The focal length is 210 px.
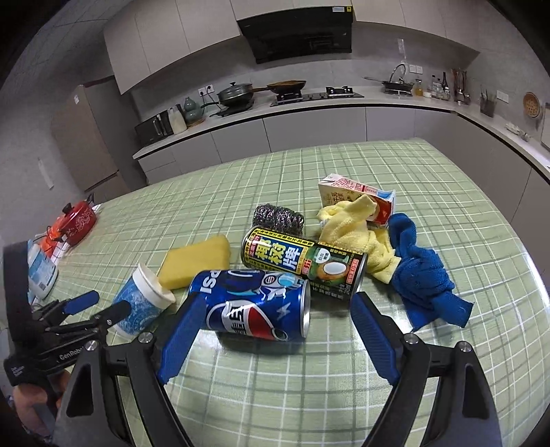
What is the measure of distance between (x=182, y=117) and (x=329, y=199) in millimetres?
1914

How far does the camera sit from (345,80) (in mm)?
1525

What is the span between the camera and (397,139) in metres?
1.383

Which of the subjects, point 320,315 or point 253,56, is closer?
point 320,315

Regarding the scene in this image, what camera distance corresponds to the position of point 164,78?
1.547m

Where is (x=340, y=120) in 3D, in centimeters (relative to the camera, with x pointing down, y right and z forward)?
(-86.5, 47.2, 134.4)

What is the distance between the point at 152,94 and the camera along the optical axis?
5.483 feet

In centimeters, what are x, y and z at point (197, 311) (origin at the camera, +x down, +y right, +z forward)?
(3.8, -4.0, 9.8)

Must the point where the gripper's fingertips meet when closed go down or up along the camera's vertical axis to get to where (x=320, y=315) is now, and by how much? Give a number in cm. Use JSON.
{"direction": "down", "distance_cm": 4.4}

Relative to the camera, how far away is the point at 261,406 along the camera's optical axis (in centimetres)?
14.6

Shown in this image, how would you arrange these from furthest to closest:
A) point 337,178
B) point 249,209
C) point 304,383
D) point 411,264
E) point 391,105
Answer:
point 391,105 > point 249,209 > point 337,178 > point 411,264 > point 304,383

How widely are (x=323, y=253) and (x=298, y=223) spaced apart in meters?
0.077

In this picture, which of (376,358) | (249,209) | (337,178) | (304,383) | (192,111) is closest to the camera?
(376,358)

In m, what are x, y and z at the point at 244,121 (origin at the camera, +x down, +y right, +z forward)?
(-0.893, -0.244, 1.449)

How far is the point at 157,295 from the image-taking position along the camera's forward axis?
195mm

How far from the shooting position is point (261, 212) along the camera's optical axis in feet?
0.907

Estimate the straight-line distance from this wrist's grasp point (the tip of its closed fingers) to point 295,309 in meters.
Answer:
0.035

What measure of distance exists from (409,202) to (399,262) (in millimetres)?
155

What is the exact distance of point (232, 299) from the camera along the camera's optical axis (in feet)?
0.550

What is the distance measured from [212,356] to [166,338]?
0.149 metres

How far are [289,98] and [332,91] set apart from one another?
377 mm

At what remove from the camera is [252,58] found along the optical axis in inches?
57.01

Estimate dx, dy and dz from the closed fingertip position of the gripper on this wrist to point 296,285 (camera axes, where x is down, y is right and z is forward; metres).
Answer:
(0.003, 0.015, 0.039)

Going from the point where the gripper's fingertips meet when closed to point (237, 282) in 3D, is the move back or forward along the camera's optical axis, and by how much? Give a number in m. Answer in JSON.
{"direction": "forward", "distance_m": 0.051}

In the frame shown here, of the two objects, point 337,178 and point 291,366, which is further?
point 337,178

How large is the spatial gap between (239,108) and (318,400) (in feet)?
6.241

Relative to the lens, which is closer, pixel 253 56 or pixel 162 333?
pixel 162 333
